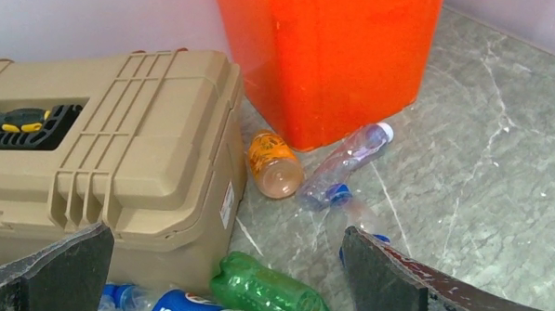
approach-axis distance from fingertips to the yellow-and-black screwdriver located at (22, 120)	22.7 centimetres
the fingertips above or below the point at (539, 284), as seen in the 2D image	Above
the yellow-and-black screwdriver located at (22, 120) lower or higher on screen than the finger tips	Higher
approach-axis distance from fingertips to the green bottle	9.8 centimetres
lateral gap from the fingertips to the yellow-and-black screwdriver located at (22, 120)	Left: 22.1 centimetres
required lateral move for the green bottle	Right
